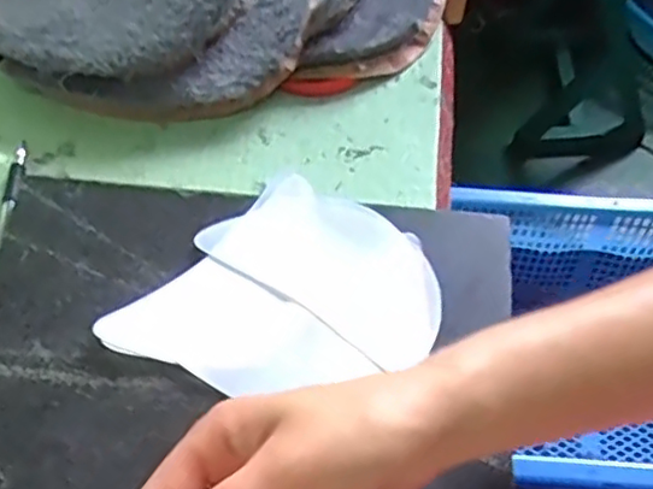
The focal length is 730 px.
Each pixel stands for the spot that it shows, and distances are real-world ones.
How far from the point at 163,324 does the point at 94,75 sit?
186 mm

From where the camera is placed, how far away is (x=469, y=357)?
0.929ft

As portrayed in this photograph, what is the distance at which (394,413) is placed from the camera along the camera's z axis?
0.259 m

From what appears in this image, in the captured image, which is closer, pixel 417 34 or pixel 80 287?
pixel 80 287

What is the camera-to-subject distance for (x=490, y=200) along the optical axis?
29.36 inches

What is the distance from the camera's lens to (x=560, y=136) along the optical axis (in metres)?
1.444

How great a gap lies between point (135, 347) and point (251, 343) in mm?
62

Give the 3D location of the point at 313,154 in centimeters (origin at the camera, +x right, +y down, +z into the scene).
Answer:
(-0.9, -5.8, 49.7)

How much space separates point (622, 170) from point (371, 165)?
1.136m

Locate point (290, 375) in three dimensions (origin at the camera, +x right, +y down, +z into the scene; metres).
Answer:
(-0.019, 0.071, 0.386)

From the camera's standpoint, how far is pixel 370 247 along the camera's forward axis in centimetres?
42.3

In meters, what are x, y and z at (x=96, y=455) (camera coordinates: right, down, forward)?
(-0.117, 0.108, 0.357)

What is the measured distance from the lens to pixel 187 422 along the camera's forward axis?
0.367 m

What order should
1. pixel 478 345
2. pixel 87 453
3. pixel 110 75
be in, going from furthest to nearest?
1. pixel 110 75
2. pixel 87 453
3. pixel 478 345

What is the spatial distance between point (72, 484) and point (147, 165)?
22.4 centimetres

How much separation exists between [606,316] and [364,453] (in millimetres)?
128

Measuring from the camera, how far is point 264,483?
244 mm

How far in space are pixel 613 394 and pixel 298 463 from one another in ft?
0.482

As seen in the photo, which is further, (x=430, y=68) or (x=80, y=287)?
(x=430, y=68)

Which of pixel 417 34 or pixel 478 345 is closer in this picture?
pixel 478 345

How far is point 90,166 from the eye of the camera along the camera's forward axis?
492 mm

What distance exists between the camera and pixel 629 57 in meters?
1.474

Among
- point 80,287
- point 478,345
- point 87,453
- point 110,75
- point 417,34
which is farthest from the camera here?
point 417,34
